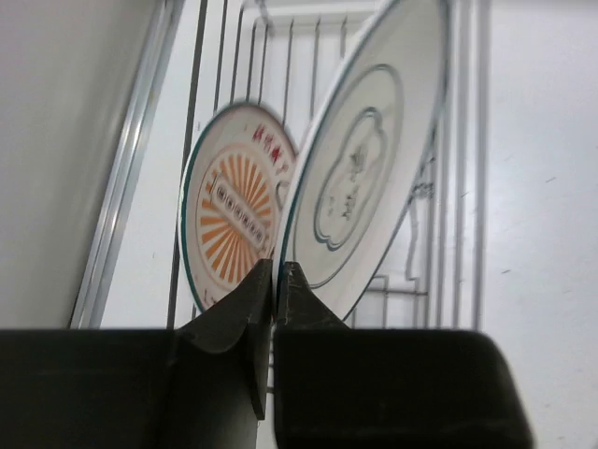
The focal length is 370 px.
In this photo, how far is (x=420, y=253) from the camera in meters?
0.389

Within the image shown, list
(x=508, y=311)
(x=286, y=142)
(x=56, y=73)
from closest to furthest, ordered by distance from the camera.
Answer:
(x=286, y=142) < (x=508, y=311) < (x=56, y=73)

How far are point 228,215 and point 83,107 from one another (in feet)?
0.987

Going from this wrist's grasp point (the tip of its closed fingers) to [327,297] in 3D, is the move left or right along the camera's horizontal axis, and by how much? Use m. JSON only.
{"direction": "right", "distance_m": 0.026}

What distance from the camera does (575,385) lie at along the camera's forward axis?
0.348 m

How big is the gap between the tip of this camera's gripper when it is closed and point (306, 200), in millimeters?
33

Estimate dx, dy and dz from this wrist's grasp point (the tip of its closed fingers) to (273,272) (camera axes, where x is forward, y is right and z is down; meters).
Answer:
(-0.021, -0.001, -0.001)

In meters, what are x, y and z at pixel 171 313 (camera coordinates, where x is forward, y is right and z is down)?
(0.438, -0.144, 0.103)

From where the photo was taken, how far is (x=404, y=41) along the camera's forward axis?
17.2cm

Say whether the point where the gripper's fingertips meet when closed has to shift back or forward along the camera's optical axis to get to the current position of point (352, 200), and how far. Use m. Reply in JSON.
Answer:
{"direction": "forward", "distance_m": 0.053}

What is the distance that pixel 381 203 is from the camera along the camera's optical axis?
23.6 centimetres

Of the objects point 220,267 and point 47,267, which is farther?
point 47,267

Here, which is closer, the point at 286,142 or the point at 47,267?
the point at 286,142

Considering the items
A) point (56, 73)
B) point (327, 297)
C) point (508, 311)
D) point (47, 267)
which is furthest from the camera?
point (47, 267)

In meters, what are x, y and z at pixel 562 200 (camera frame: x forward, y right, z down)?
(0.367, 0.274, -0.028)

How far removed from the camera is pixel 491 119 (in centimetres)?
38.9

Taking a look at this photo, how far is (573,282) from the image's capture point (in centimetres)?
35.8

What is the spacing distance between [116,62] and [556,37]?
525 mm

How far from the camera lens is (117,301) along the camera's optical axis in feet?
1.491

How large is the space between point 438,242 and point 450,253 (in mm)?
17

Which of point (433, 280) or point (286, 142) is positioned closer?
point (286, 142)

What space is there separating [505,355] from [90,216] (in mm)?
522

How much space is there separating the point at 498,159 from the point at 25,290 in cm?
55.9

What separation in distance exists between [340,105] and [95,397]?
14.2 centimetres

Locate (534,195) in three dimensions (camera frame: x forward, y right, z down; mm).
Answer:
(373, 249, -34)

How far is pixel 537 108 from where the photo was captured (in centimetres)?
38.1

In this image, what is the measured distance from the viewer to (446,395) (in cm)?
3.1
